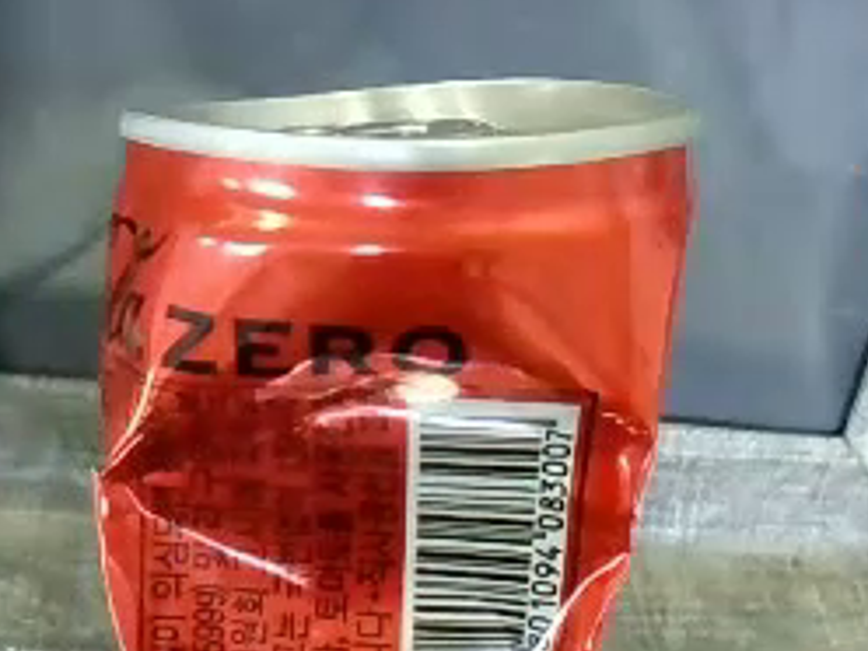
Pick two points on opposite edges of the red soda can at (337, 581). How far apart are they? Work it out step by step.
True size: about 4.2 cm
Edges: (102, 556), (610, 612)
Size in the image = sqrt((610 - 102)^2 + (612 - 556)^2) = 511 px
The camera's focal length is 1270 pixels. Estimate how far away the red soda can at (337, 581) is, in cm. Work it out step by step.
Distance from the camera = focal length * true size / size in the image = 1270 * 4.2 / 511 = 10.4 cm
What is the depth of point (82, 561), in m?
0.271
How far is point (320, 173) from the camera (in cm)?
8.9
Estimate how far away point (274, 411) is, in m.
0.094
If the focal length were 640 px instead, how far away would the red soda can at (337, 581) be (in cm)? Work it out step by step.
Distance from the camera = focal length * true size / size in the image = 640 * 4.2 / 511 = 5.3 cm
